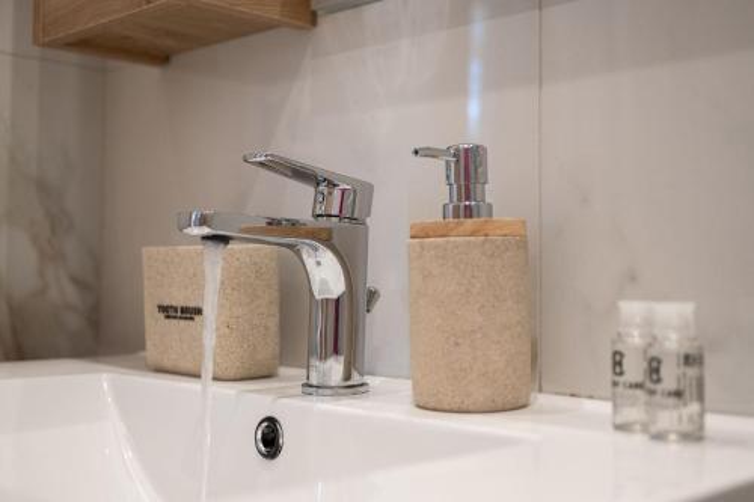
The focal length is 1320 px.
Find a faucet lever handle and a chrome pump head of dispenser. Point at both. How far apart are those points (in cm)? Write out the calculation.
Faucet lever handle: at (323, 184), depth: about 92.6 cm
Chrome pump head of dispenser: at (462, 180), depth: about 86.9 cm
Offset across the image: about 9.4 cm
Depth offset = 92.6 - 86.9 = 5.7 cm
Distance = sqrt(offset across the image^2 + depth offset^2) = sqrt(9.4^2 + 5.7^2) = 11.0 cm
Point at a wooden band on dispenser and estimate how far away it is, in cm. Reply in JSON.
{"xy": [469, 228], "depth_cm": 84.1}
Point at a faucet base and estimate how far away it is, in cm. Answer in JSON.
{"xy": [335, 389], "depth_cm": 92.9}
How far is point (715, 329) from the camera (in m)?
0.82
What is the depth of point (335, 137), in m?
1.05
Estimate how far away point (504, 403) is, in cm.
84.4
